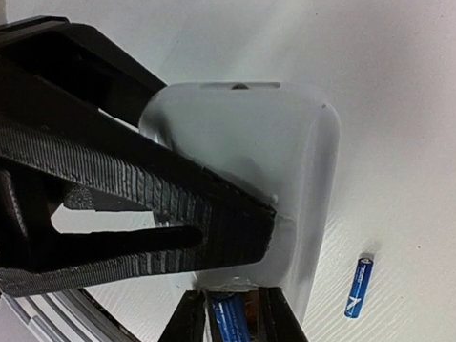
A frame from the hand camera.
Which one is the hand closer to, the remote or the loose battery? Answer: the remote
